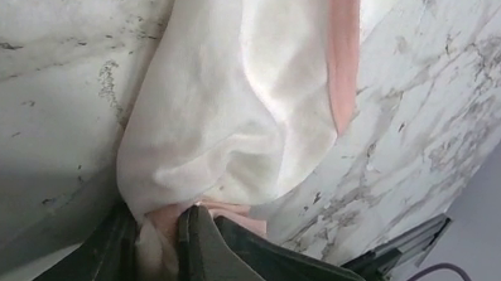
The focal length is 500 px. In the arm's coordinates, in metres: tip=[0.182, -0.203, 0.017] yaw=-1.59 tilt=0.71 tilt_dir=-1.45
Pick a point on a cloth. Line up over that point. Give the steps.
Cloth: pixel (254, 34)
Spot straight below the gripper: (141, 198)
Error right in the picture ≈ 0.036 m
Error up in the picture ≈ 0.048 m
Picture right, in the arm's axes = (cos(yaw), sin(yaw)) = (cos(-1.59), sin(-1.59)) = (-0.019, -1.000)
Picture up, in the arm's axes = (-sin(yaw), cos(yaw)) = (1.000, -0.019)
Move = error right · picture right + error up · picture up = 0.036 · (-0.019, -1.000) + 0.048 · (1.000, -0.019) = (0.047, -0.037) m
New position = tip + move = (0.182, -0.203) + (0.047, -0.037) = (0.229, -0.240) m
Length of the move = √(0.047² + (-0.037)²) = 0.060 m
Lined up before the move (within 0.02 m)? 0.060 ≥ 0.02, so no
